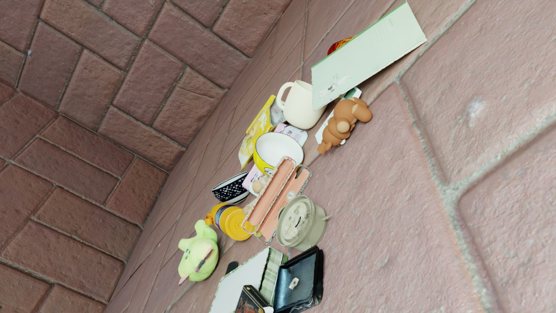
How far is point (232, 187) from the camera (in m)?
1.118
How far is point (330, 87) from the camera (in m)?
0.940
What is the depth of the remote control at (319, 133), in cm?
84.6
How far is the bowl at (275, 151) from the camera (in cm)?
93.1
